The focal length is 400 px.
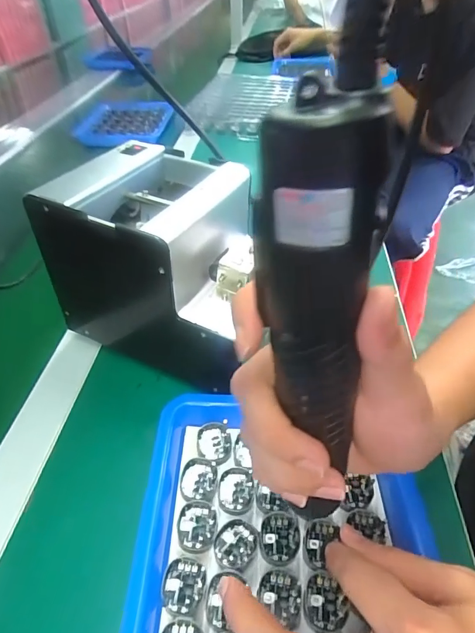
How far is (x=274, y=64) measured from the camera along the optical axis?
48.95 inches

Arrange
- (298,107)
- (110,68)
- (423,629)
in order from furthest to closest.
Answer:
1. (110,68)
2. (423,629)
3. (298,107)

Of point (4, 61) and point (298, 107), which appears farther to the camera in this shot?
point (4, 61)

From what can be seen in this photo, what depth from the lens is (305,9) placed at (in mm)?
1969

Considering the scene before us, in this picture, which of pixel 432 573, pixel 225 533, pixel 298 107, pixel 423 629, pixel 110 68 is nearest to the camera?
pixel 298 107

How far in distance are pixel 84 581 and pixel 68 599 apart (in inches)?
0.52

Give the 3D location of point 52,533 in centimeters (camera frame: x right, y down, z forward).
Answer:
(-13.2, 15.4, 28.8)

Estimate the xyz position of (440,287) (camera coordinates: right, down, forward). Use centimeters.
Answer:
(85.9, -12.2, 170.9)

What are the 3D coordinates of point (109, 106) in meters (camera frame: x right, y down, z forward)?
(-0.288, -0.475, 0.913)

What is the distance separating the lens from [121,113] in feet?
2.989

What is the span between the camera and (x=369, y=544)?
0.719 feet

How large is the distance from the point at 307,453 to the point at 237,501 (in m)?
0.124

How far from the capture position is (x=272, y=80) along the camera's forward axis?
1.052 metres

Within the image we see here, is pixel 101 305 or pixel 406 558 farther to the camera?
pixel 101 305

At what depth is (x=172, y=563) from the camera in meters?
0.237

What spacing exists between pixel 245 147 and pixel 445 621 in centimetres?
81.3

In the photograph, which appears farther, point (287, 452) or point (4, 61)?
point (4, 61)

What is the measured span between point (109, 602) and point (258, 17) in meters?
2.861

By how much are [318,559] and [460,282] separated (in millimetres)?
1742

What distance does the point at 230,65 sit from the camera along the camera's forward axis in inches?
55.00

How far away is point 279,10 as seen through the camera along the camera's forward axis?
231.1 cm

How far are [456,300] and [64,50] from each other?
2.015 meters

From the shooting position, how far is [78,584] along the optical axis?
0.268 meters
